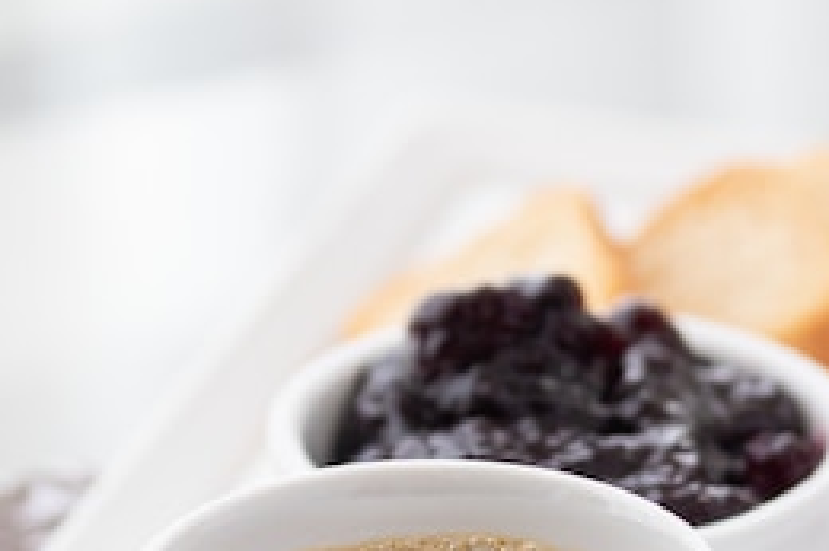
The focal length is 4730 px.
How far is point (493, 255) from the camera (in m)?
0.78
